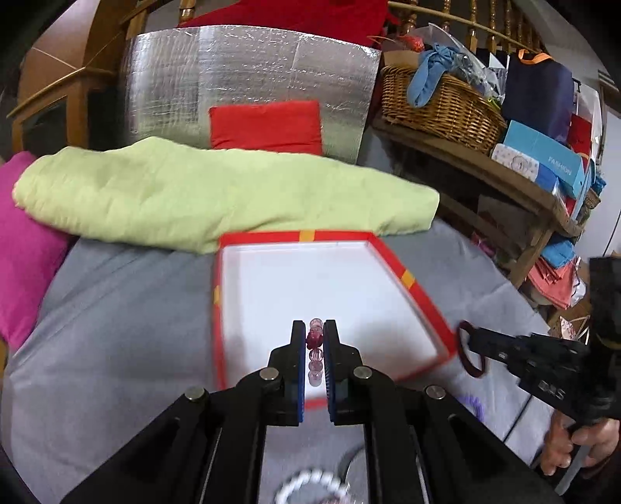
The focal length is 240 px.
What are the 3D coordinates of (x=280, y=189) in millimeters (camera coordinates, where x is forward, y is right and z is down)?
(394, -52, -133)

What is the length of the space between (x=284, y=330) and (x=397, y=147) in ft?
3.45

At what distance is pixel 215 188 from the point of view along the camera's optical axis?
1.111 feet

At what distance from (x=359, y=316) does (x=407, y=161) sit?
994 mm

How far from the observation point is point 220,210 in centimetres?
33.1

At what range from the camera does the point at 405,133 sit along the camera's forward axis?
71.0cm

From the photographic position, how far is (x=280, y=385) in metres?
0.07

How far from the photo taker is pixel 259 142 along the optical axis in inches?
28.62

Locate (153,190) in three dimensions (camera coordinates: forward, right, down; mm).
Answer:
(294, -240, -116)

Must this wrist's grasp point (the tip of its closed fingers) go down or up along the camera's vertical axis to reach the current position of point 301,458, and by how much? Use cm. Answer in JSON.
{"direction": "down", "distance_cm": 13.2}

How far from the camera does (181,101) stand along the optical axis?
0.62m

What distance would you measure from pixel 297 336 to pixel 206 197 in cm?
29.8

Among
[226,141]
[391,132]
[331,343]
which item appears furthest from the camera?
[391,132]

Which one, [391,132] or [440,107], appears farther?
[391,132]

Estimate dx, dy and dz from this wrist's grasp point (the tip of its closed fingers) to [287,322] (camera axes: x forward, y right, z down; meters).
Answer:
(0.140, -0.027, 0.031)

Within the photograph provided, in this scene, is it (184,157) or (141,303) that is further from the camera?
(184,157)

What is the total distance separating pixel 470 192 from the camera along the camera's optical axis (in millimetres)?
779

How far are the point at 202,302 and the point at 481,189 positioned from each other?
996 millimetres

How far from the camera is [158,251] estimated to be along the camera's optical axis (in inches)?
12.99

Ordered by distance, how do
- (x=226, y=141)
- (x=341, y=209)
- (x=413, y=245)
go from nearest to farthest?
(x=341, y=209) < (x=413, y=245) < (x=226, y=141)

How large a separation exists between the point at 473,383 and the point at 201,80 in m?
1.07

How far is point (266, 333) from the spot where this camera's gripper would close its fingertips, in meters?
0.14

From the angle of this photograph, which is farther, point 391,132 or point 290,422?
point 391,132

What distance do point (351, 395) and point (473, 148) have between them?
2.710 feet

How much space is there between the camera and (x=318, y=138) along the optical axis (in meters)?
0.79

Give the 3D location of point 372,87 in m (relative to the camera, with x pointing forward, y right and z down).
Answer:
(0.736, 0.251, -0.717)

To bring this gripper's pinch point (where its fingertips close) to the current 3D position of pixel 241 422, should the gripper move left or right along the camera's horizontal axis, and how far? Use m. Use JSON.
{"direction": "left", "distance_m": 0.018}
